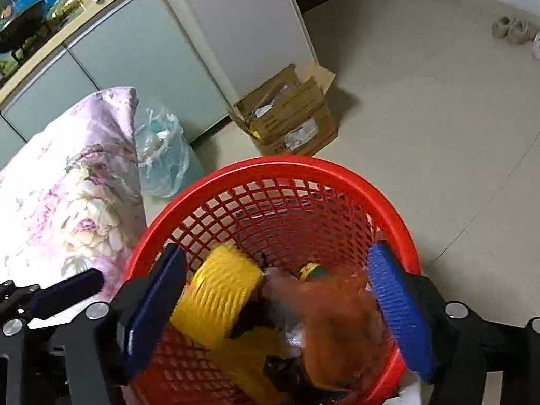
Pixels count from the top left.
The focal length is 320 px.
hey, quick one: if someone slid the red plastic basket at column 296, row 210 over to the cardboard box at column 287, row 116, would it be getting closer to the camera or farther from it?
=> Farther
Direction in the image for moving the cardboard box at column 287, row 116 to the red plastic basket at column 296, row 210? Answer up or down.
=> Down
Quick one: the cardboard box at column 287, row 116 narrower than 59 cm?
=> Yes
